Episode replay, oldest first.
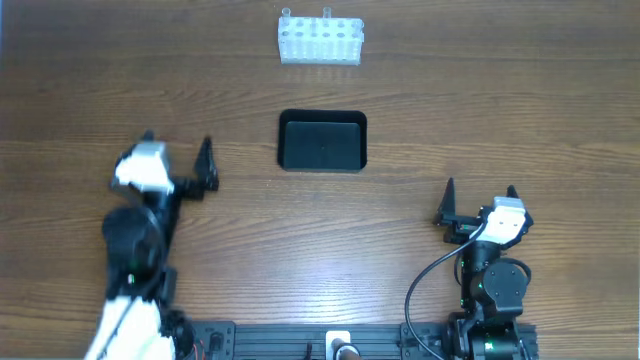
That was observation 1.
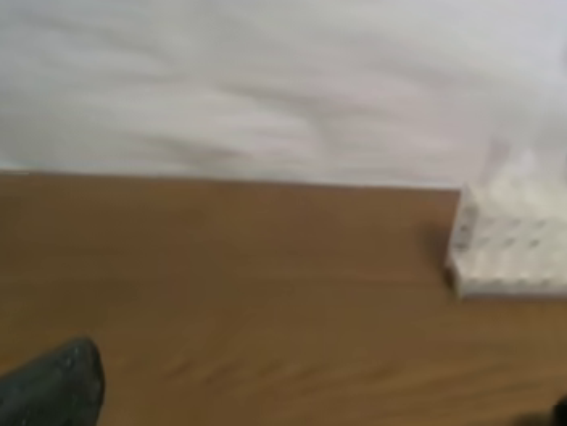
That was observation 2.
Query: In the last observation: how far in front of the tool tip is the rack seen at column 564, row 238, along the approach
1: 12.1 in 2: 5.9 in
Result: 1
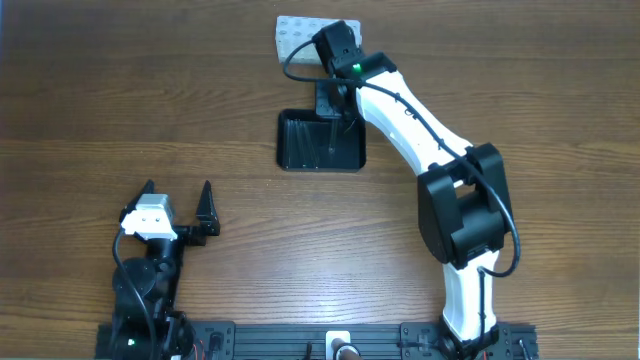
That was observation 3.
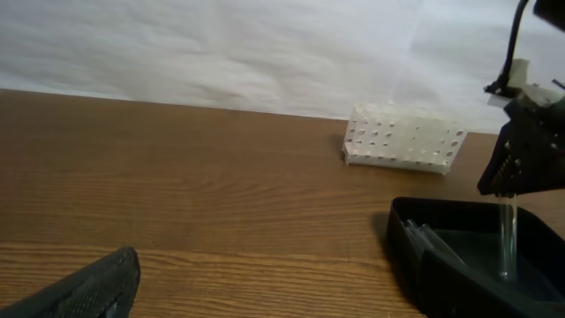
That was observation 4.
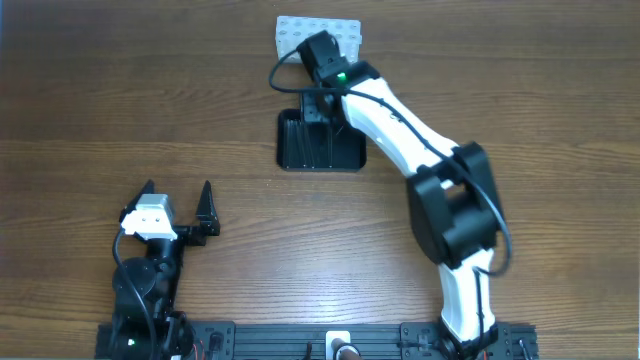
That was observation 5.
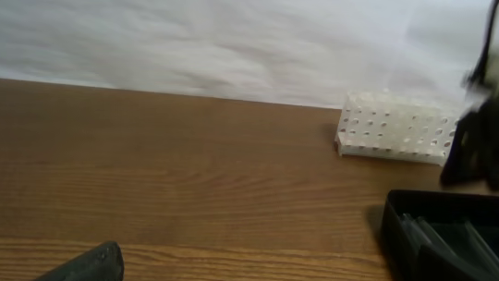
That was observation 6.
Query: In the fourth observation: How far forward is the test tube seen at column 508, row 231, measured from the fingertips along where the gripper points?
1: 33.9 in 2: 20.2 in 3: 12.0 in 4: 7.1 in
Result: 4
